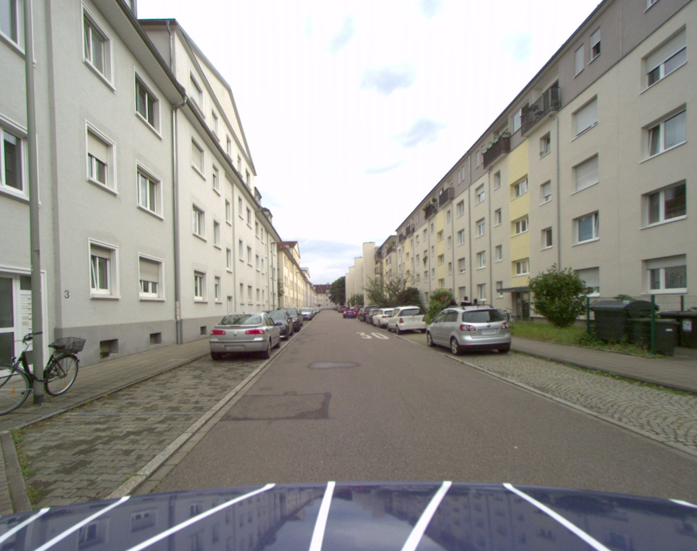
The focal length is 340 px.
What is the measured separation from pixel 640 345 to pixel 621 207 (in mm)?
9390

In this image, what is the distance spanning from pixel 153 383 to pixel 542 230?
2215 centimetres

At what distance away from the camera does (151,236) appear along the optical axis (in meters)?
12.1

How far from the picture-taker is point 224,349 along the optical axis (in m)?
8.98

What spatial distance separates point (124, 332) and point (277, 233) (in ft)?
101

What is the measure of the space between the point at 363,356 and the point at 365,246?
232 ft

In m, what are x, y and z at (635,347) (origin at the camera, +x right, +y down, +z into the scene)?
(7.77, 2.01, 9.61)

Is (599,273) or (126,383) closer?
(126,383)

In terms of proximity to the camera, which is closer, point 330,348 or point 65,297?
point 65,297

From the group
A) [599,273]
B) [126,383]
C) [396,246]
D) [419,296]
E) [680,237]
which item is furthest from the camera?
[396,246]

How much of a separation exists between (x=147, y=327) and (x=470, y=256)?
2755 cm

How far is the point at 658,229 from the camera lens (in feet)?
47.1

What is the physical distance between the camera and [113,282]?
980 cm

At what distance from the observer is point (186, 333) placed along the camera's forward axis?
550 inches

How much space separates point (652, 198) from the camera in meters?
15.1

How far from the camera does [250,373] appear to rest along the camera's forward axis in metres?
8.52

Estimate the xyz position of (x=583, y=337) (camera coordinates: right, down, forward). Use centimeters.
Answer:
(741, 201, 1114)

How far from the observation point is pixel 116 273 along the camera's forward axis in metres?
9.88

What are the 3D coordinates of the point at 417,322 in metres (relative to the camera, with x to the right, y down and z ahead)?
(3.84, 2.71, 19.56)

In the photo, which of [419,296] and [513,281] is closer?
[513,281]

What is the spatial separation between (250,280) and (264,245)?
349 inches

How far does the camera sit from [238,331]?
9368mm

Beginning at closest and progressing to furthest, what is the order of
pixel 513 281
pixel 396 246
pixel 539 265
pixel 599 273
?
pixel 599 273, pixel 539 265, pixel 513 281, pixel 396 246
